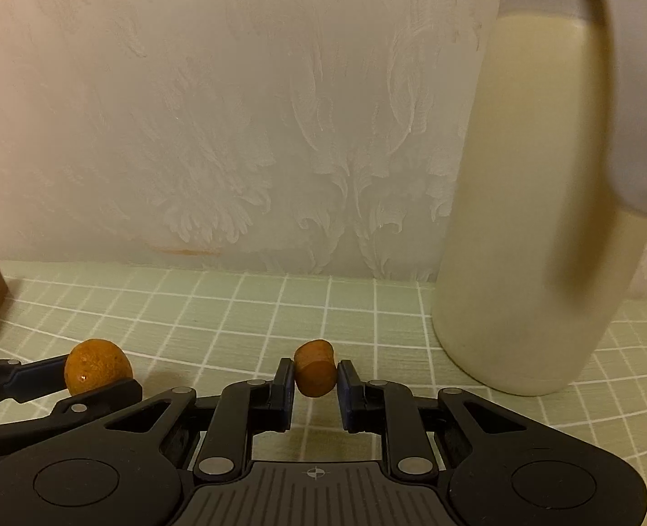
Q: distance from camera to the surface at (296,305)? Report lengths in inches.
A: 10.7in
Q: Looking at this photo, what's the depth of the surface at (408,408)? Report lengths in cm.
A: 7.9cm
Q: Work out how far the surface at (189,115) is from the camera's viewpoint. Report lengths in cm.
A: 25.4cm
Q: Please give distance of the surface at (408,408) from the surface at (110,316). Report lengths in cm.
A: 26.9cm
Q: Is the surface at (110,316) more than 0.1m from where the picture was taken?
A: yes
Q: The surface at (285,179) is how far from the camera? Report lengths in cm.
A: 28.1cm
